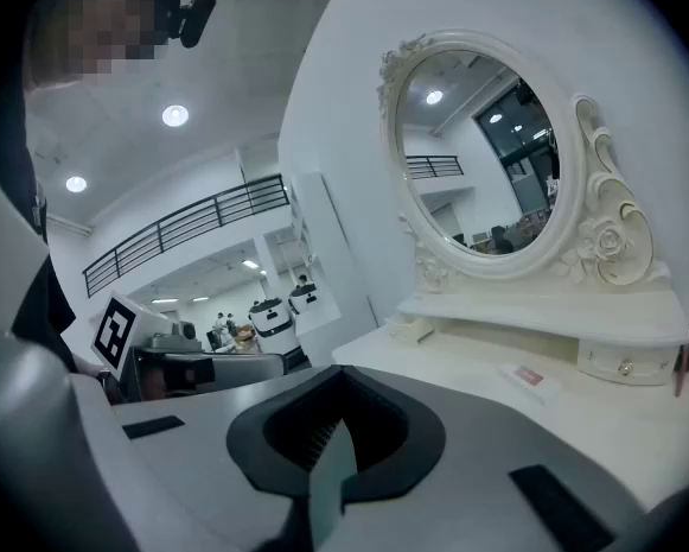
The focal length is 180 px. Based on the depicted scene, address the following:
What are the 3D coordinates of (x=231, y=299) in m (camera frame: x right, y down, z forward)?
(-3.371, 0.705, 4.828)

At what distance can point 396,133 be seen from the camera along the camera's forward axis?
505 millimetres

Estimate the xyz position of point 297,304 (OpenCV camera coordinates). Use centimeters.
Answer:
(-72.4, 43.4, 265.5)

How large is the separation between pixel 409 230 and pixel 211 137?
5.06m

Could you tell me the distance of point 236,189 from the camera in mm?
3414

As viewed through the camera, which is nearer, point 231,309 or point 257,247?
point 257,247

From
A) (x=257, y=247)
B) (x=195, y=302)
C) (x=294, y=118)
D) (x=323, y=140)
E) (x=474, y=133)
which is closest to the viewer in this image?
(x=474, y=133)

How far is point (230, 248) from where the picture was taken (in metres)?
3.27

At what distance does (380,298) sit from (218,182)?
4616mm

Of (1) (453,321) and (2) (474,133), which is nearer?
(2) (474,133)

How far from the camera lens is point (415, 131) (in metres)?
0.46

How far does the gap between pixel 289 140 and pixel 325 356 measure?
2.49m

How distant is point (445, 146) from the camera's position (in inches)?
15.99

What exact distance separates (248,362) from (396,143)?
28.08 inches

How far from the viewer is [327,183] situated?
1.31m

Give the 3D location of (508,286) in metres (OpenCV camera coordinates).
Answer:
(0.403, 0.026, 0.347)

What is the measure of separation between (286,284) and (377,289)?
3.75 metres

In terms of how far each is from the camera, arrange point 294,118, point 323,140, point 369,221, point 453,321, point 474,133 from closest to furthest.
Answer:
point 474,133 < point 453,321 < point 369,221 < point 323,140 < point 294,118

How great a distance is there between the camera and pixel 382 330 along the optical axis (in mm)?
737

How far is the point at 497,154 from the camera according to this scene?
0.952 ft

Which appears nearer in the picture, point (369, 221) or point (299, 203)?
point (369, 221)

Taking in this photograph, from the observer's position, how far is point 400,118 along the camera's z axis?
1.535 ft

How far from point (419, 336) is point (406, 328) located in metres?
0.05
